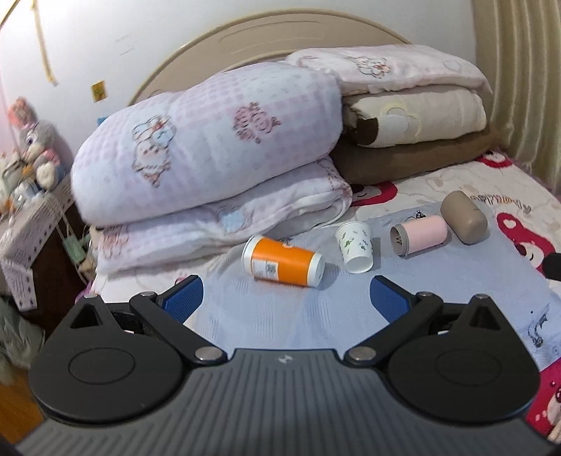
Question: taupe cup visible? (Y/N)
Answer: Y

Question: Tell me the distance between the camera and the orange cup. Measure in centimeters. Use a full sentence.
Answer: The distance between the lens and the orange cup is 44.0 centimeters.

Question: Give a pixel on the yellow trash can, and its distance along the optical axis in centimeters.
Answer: No yellow trash can in view, so I can't say.

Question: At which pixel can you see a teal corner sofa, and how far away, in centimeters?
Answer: The camera can't see the teal corner sofa from here.

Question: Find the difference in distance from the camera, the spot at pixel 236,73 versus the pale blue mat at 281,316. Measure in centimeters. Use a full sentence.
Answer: The additional distance from the camera to the spot at pixel 236,73, beyond the pale blue mat at 281,316, is 11.4 centimeters.

